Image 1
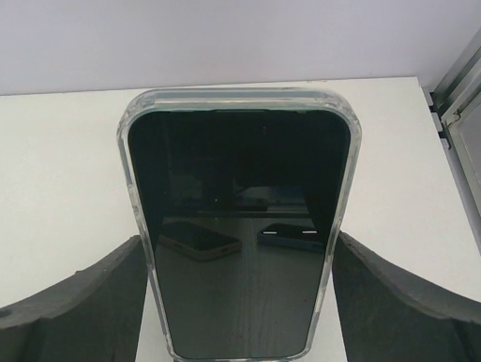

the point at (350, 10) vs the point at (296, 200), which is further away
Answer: the point at (350, 10)
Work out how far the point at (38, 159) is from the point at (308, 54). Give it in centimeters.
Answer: 24 centimeters
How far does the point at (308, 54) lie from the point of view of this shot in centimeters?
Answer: 32 centimeters
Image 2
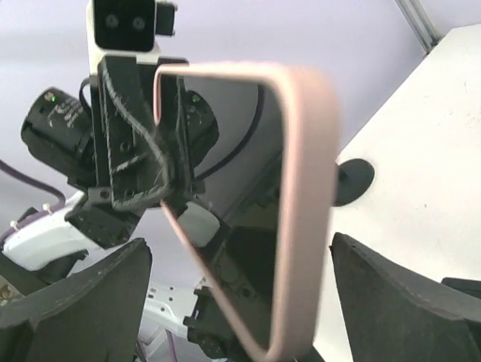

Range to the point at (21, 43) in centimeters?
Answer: 65 centimeters
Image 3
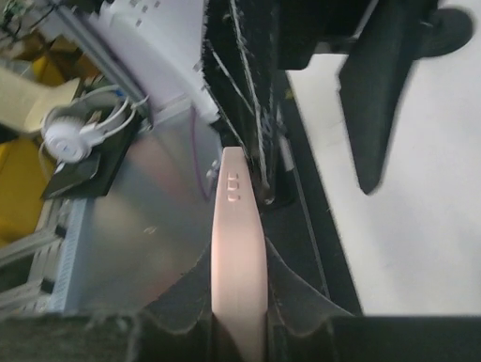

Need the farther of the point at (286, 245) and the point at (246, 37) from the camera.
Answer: the point at (286, 245)
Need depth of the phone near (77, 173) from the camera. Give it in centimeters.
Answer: 83 centimeters
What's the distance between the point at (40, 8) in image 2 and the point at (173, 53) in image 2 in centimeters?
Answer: 24 centimeters
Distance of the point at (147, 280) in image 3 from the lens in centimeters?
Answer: 60 centimeters
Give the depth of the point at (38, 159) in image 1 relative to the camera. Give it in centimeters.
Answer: 30 centimeters
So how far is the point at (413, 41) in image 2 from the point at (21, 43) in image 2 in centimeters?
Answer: 85 centimeters
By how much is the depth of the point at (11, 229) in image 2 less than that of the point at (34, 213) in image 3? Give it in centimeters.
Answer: 188 centimeters
